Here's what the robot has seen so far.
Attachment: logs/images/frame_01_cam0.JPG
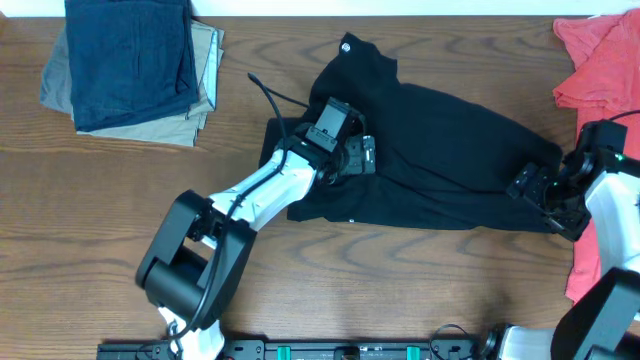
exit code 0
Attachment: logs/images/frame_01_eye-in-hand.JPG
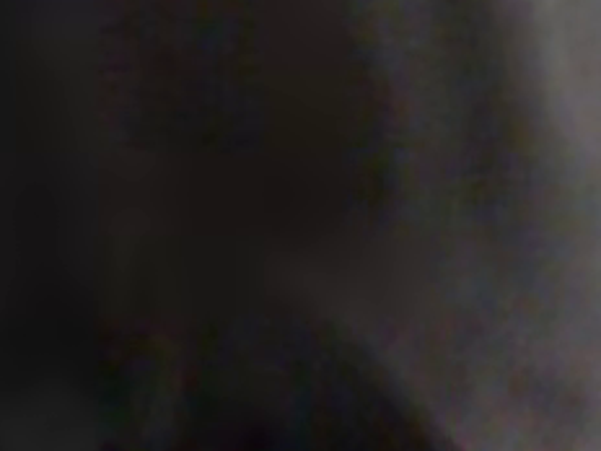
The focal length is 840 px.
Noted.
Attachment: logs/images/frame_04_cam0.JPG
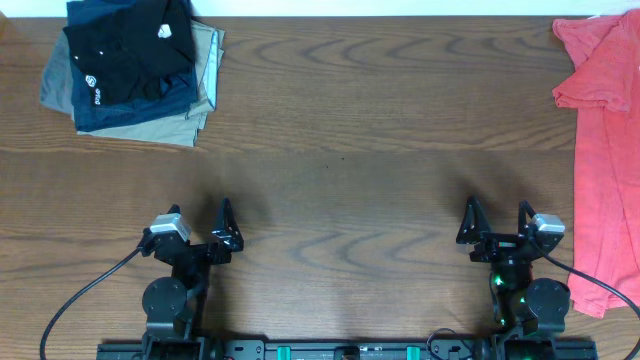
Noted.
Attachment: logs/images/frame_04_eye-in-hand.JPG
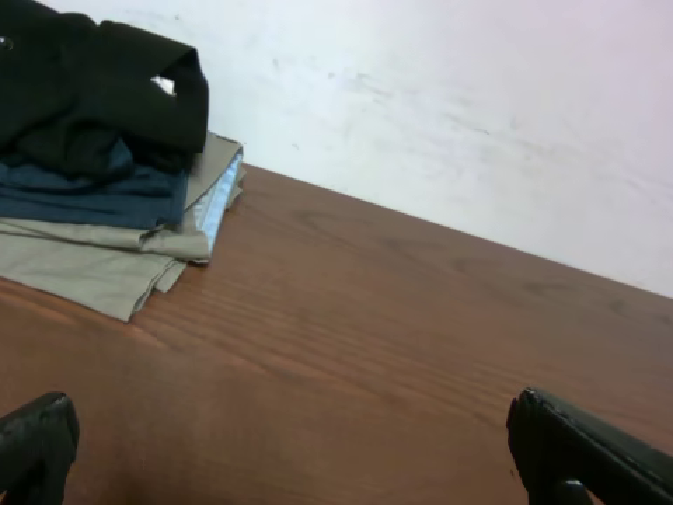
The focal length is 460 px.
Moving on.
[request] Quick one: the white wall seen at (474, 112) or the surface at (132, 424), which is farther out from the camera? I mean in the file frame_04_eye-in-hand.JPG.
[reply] I think the white wall seen at (474, 112).
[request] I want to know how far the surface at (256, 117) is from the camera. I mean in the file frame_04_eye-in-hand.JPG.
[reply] That's 0.557m.
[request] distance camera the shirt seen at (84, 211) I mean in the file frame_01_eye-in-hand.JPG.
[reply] 0.131m from the camera.
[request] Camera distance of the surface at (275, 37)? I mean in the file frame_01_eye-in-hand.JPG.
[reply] 0.145m from the camera.
